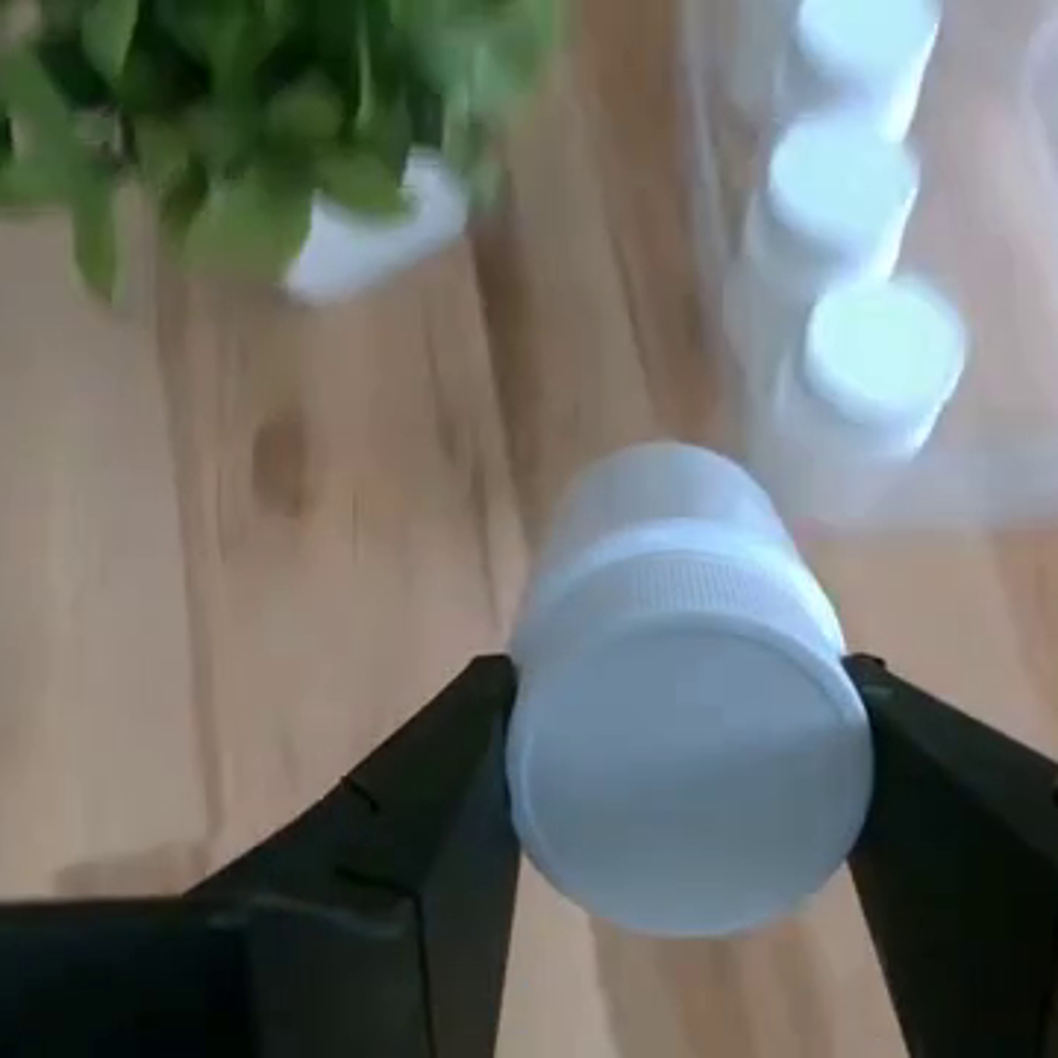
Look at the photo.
Looking through the camera, the bottle @ (833, 204) is about 8.8 inches away.
Edge to edge, the bottle @ (833, 204) spans 1.5 inches.
